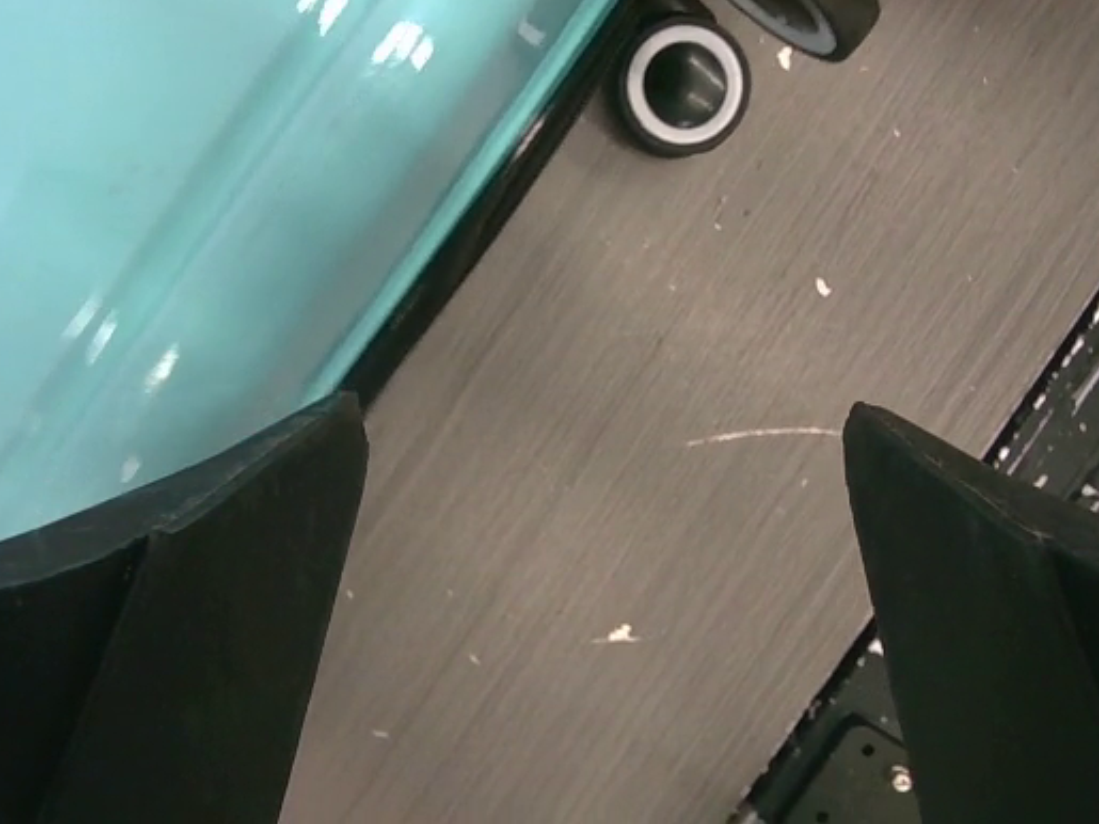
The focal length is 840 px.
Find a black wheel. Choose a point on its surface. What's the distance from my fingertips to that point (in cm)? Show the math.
Where the fingertips would meet: pixel (602, 414), depth ≈ 14.9 cm
Black wheel: pixel (683, 80), depth ≈ 34.8 cm
Forward = object depth − fingertip depth = 34.8 − 14.9 = 19.9 cm
Right of the fingertips ≈ 3.1 cm
Down from the fingertips ≈ -11.7 cm
Straight-line distance = √(forward² + right² + down²) = √(19.9² + 3.1² + (-11.7)²) = 23.3 cm
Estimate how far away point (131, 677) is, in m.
0.077
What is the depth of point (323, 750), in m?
0.388
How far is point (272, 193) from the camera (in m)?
0.148
